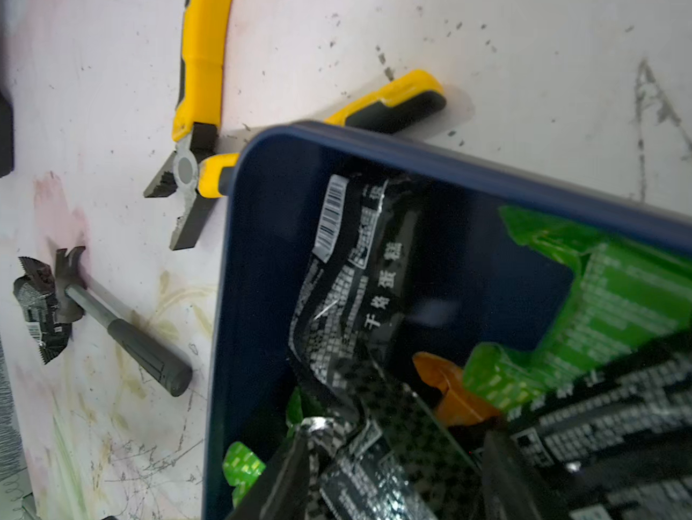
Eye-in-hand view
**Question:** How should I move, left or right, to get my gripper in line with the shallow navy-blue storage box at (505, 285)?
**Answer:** right

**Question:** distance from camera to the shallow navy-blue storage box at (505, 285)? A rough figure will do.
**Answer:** 12 centimetres

